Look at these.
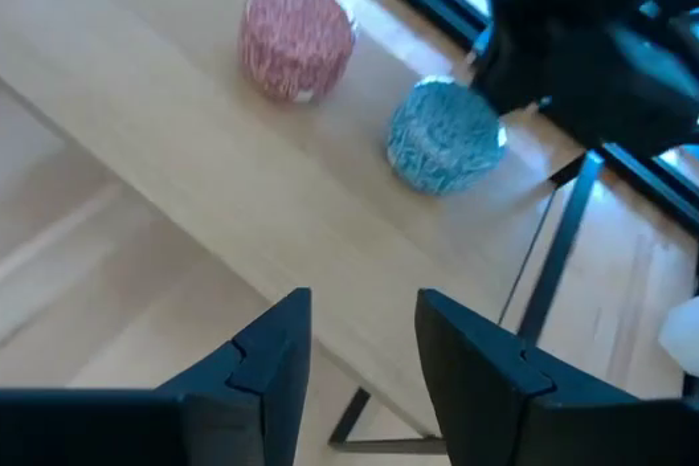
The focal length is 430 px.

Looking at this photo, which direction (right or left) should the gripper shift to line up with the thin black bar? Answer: right
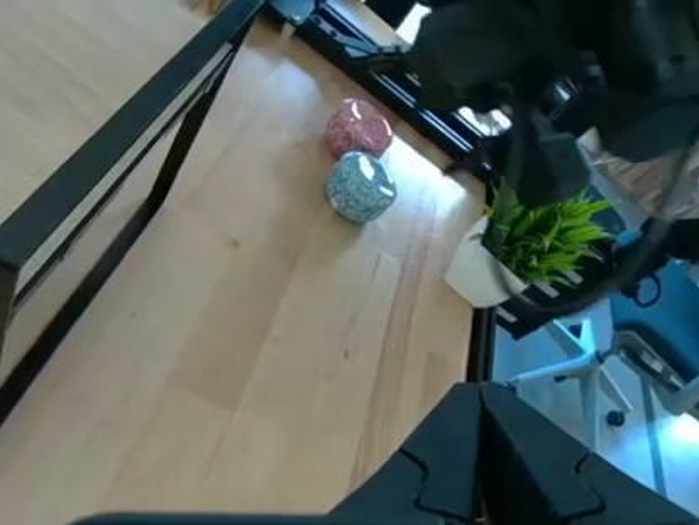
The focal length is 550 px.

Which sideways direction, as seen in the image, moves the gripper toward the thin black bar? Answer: left
